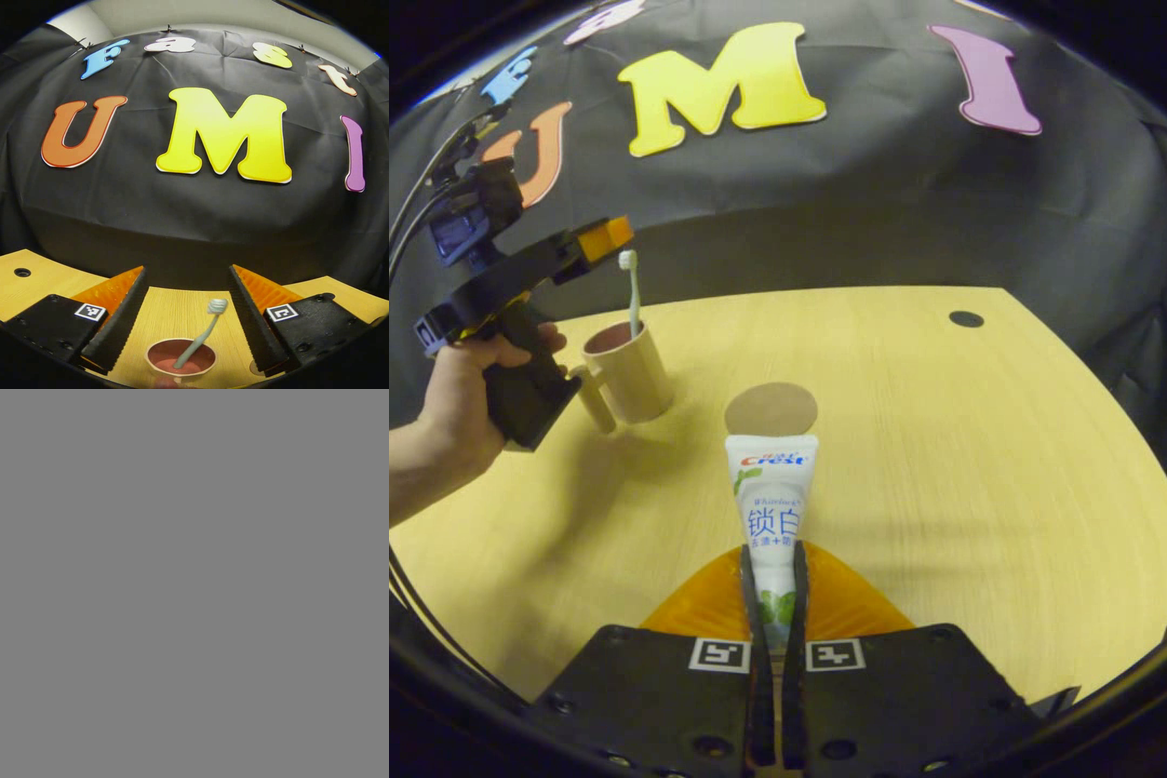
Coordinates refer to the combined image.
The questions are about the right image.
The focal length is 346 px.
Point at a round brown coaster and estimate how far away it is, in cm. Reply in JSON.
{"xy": [771, 409], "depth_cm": 34.0}
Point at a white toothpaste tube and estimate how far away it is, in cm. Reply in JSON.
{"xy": [771, 497], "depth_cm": 15.0}
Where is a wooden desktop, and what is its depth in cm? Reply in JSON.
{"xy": [953, 454], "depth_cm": 26.7}
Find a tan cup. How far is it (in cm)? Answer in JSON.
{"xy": [627, 373], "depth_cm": 30.3}
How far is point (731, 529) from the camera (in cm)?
24.0
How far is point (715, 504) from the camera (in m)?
0.258
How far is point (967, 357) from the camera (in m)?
0.371
